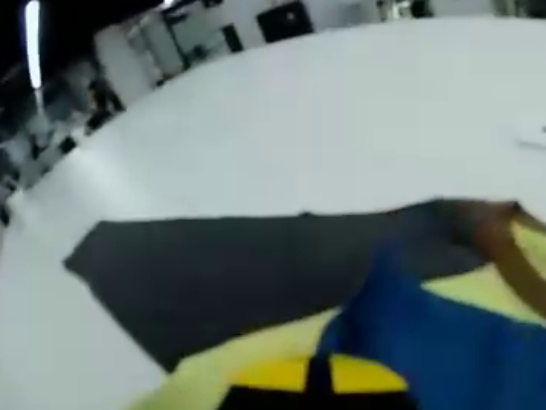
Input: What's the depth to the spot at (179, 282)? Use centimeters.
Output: about 24.1 centimeters
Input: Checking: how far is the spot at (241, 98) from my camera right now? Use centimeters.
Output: about 62.0 centimeters
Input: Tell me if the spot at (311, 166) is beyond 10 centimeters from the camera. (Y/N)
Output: Y
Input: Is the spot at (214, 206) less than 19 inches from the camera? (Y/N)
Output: Y
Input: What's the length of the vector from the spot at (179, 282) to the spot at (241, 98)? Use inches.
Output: about 18.4 inches
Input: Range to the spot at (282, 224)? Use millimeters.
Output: about 246 millimeters
